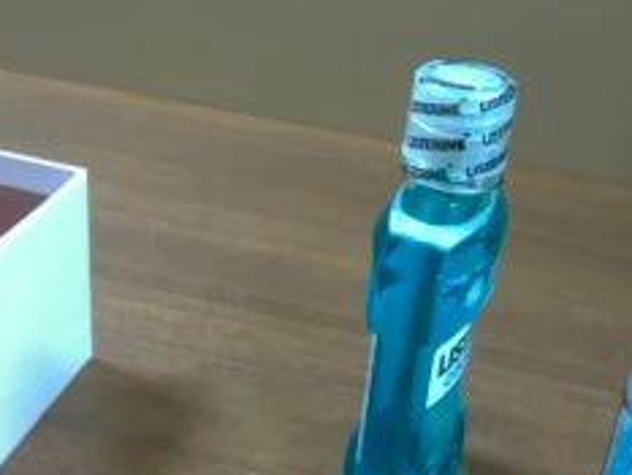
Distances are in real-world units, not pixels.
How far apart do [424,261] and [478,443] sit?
5.94 inches

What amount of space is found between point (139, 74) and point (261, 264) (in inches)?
9.54

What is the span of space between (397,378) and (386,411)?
0.58 inches

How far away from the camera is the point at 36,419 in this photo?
37.0 cm

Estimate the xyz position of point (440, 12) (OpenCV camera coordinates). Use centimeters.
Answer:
(8.5, -15.2, 58.1)

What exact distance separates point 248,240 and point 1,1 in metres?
0.297

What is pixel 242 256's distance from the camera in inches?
19.24

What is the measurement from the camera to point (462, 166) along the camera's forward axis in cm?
25.5

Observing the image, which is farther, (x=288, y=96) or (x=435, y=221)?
(x=288, y=96)

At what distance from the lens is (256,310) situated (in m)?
0.447

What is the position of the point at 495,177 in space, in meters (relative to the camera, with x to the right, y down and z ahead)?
(0.055, -0.018, 0.262)

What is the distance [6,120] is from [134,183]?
0.400 ft

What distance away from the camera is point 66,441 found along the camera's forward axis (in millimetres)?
363

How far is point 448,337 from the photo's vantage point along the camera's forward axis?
27.0 cm

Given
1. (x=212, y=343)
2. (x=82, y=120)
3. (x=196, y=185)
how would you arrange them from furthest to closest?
(x=82, y=120) > (x=196, y=185) > (x=212, y=343)

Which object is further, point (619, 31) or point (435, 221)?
point (619, 31)

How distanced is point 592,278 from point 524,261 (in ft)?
0.132

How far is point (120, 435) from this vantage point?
0.368 m

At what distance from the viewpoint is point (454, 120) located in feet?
0.821

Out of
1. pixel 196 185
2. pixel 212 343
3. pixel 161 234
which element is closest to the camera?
pixel 212 343

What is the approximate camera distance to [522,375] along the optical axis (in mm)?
420

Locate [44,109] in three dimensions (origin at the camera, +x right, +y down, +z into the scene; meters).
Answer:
(-0.186, -0.090, 0.630)

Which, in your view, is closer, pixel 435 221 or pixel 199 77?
pixel 435 221
